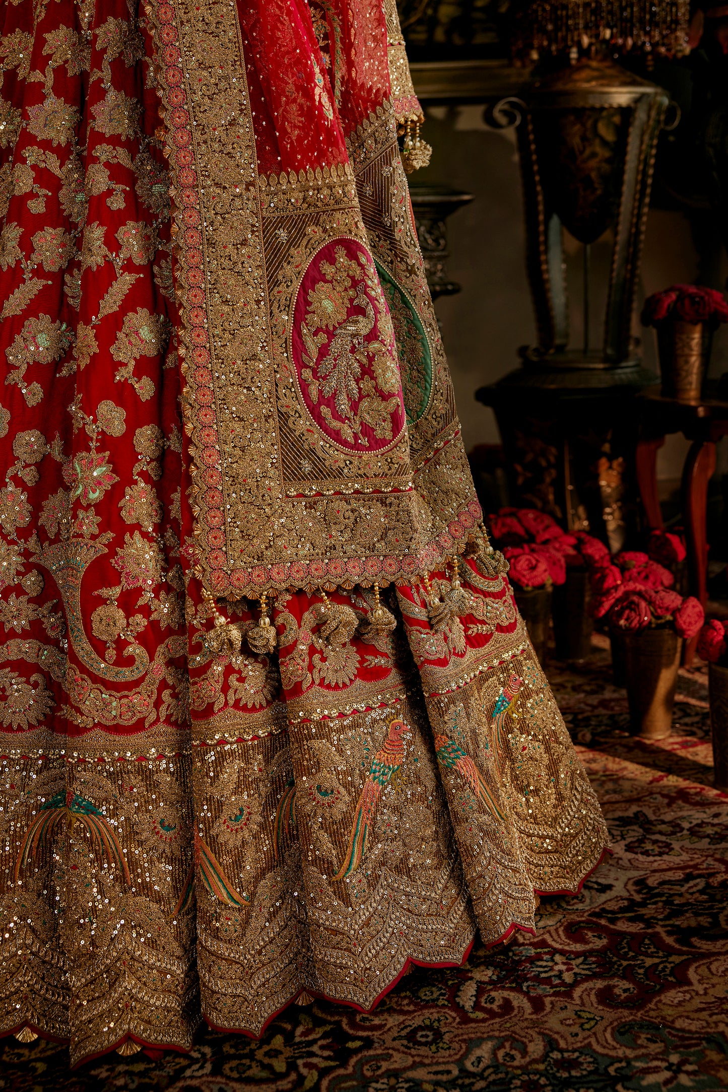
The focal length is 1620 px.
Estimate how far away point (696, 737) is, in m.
1.940
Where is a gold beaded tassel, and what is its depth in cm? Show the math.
Location: (436, 606)
Edge pixels: (423, 572), (443, 628)
Span in the image = √((443 − 423)² + (628 − 572)²) = 59 px
True span ≈ 5.3 cm
Distance from the camera = focal length × true span ÷ span in the image = 1620 × 5.3 ÷ 59 = 145.5 cm
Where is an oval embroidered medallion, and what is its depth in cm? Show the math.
Location: (346, 349)
Edge pixels: (331, 243), (364, 452)
Span in the image = √((364 − 331)² + (452 − 243)²) = 212 px
True span ≈ 18.5 cm
Distance from the camera = focal length × true span ÷ span in the image = 1620 × 18.5 ÷ 212 = 141.4 cm
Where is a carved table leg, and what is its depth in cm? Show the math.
Location: (698, 521)
Edge pixels: (689, 663), (700, 440)
Span in the image = √((700 − 689)² + (663 − 440)²) = 223 px
True span ≈ 30.0 cm
Distance from the camera = focal length × true span ÷ span in the image = 1620 × 30.0 ÷ 223 = 217.9 cm
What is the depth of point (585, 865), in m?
1.570
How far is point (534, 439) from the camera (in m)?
2.422
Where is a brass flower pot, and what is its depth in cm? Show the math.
Location: (652, 679)
Edge pixels: (651, 738), (653, 629)
Span in the image = √((653 − 651)² + (738 − 629)²) = 109 px
True span ≈ 12.9 cm
Distance from the camera = focal length × true span ÷ span in the image = 1620 × 12.9 ÷ 109 = 191.7 cm
